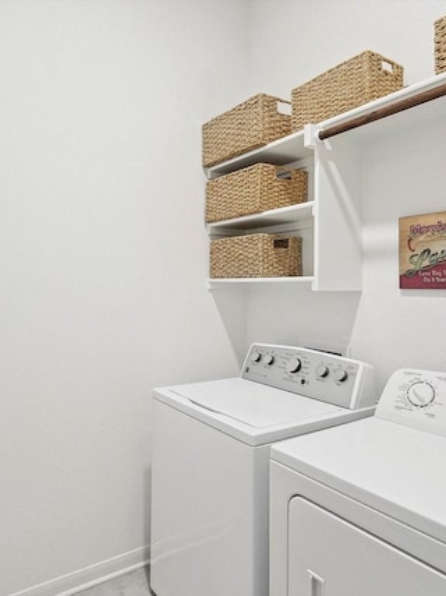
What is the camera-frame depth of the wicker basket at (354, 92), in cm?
141.6
